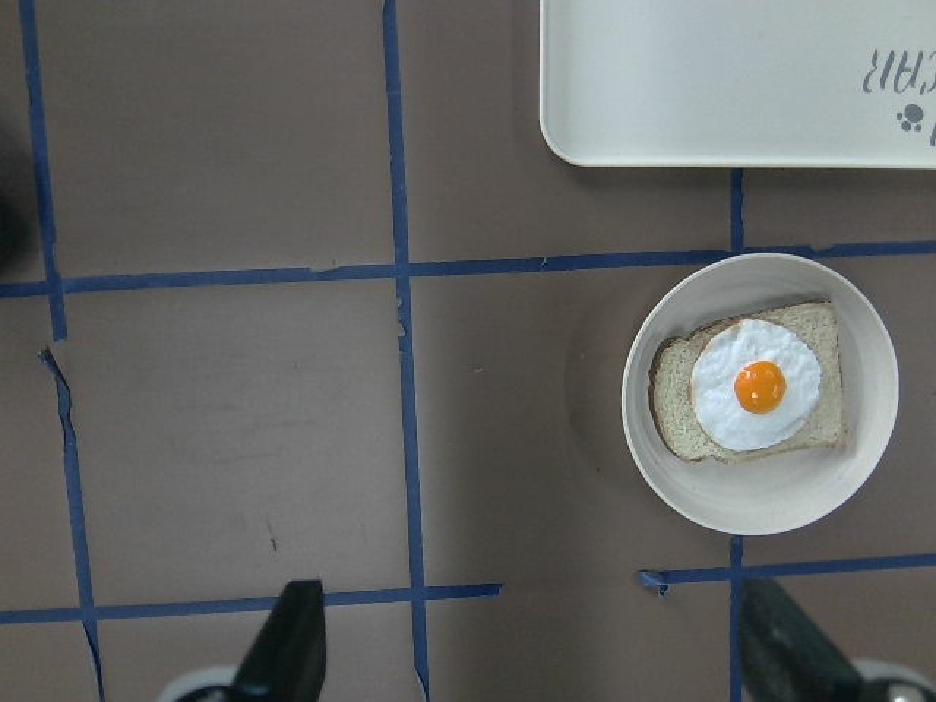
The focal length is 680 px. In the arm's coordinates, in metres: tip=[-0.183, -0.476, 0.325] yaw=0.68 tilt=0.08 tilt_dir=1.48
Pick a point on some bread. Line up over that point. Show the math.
Bread: pixel (810, 321)
Spot straight below the gripper: (468, 407)
Error right in the image ≈ 0.241 m
Error up in the image ≈ 0.057 m
Image right, in the arm's axes = (cos(yaw), sin(yaw)) = (cos(0.68), sin(0.68)) = (0.778, 0.629)
Image up, in the arm's axes = (-sin(yaw), cos(yaw)) = (-0.629, 0.778)
Move = error right × image right + error up × image up = 0.241 × (0.778, 0.629) + 0.057 × (-0.629, 0.778) = (0.152, 0.196) m
New position = tip + move = (-0.183, -0.476) + (0.152, 0.196) = (-0.031, -0.280) m
Length of the move = √(0.152² + 0.196²) = 0.248 m
Lined up before moving (within 0.02 m)? 0.248 ≥ 0.02, so no
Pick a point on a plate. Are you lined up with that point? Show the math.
Plate: pixel (775, 493)
Spot straight below the gripper: (468, 407)
Error right in the image ≈ 0.224 m
Error up in the image ≈ -0.069 m
Image right, in the arm's axes = (cos(yaw), sin(yaw)) = (cos(0.68), sin(0.68)) = (0.778, 0.629)
Image up, in the arm's axes = (-sin(yaw), cos(yaw)) = (-0.629, 0.778)
Move = error right × image right + error up × image up = 0.224 × (0.778, 0.629) + (-0.069) × (-0.629, 0.778) = (0.218, 0.087) m
New position = tip + move = (-0.183, -0.476) + (0.218, 0.087) = (0.035, -0.389) m
Length of the move = √(0.218² + 0.087²) = 0.235 m
Lined up (within 0.02 m)? 0.235 ≥ 0.02, so no
